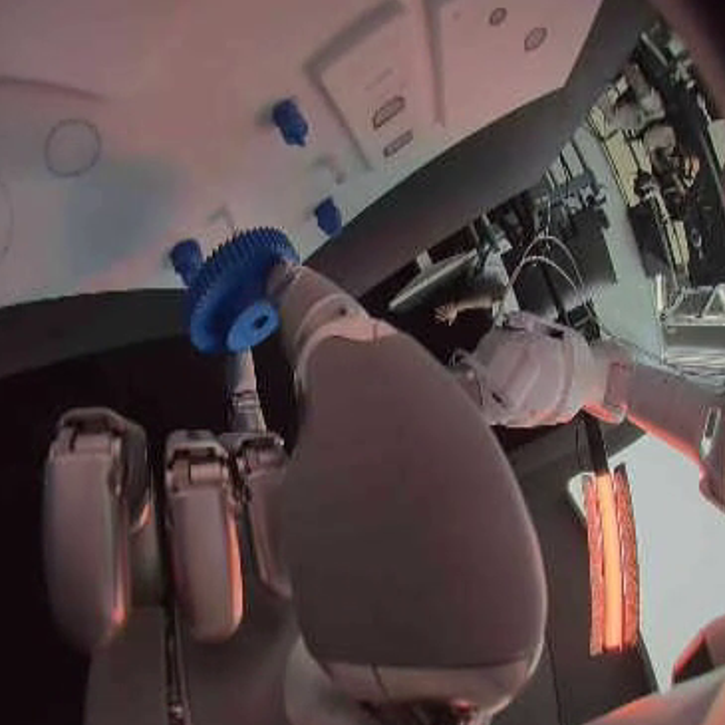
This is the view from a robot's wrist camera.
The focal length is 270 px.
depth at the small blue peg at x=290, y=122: 11.6 cm
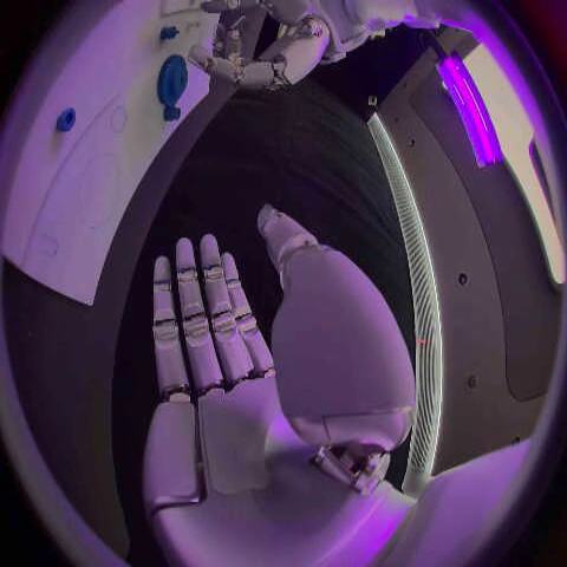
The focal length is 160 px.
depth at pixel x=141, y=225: 20.9 cm
